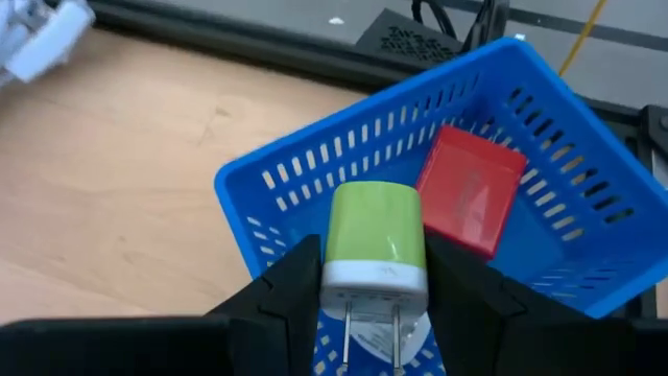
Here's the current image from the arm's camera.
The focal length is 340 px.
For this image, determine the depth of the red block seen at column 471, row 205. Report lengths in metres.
Maybe 0.154 metres.
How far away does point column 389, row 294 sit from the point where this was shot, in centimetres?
8.2 centimetres from the camera.
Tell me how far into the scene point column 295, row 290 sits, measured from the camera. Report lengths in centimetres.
Roughly 6.7 centimetres.
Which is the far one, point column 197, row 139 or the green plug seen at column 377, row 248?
That would be point column 197, row 139.
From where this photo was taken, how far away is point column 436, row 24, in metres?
Close to 1.189 metres.
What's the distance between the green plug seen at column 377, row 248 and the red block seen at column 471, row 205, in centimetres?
Roughly 8.5 centimetres.
